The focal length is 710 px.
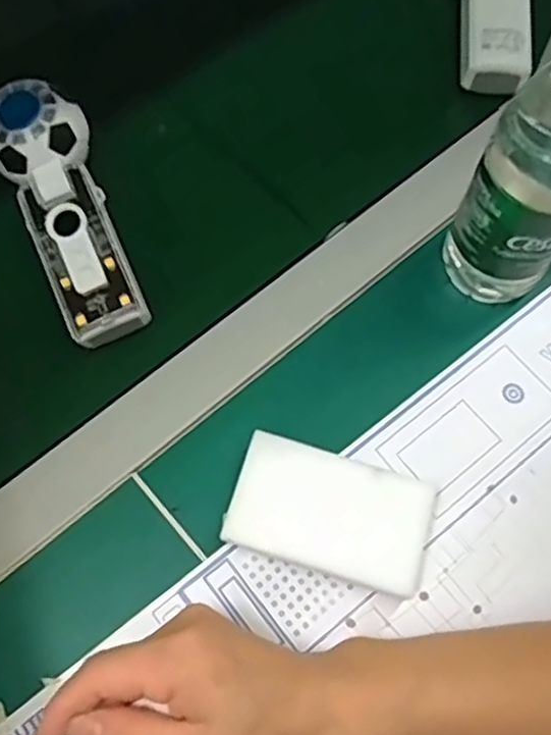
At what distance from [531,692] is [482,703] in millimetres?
22

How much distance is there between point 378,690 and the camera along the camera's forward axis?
0.982ft

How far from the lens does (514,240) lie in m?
0.374

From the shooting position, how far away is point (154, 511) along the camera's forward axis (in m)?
0.384

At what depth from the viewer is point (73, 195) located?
0.418 meters

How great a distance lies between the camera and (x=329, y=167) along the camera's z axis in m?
0.751

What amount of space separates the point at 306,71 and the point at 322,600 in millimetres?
549

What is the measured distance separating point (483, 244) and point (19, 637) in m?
0.321

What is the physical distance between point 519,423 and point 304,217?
440 mm

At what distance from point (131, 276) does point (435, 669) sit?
0.263 metres

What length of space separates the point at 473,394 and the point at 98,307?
0.224m

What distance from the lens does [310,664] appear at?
1.011 feet

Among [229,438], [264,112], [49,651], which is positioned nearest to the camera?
[49,651]

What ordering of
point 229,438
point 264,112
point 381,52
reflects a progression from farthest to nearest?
point 264,112
point 381,52
point 229,438

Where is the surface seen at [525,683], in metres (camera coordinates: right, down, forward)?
(0.107, 0.135, 0.302)

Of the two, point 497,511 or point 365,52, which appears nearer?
point 497,511

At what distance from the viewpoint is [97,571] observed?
1.238ft

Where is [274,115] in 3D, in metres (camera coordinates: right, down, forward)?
(-0.001, -0.269, 0.759)

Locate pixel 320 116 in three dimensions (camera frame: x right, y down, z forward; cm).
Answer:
(4.6, -25.8, 73.1)

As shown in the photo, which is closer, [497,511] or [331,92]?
[497,511]

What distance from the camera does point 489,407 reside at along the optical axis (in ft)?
1.351

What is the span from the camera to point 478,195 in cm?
37.4

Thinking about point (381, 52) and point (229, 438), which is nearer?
point (229, 438)
